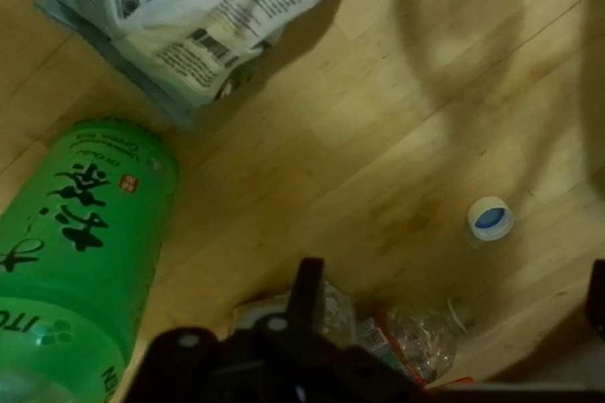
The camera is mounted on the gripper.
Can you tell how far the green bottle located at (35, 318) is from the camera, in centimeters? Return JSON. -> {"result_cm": 15.7}
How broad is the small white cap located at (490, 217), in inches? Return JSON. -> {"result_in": 1.2}
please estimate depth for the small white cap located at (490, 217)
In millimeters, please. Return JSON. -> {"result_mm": 362}
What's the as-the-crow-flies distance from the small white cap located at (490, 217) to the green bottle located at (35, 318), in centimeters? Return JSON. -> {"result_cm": 28.7}
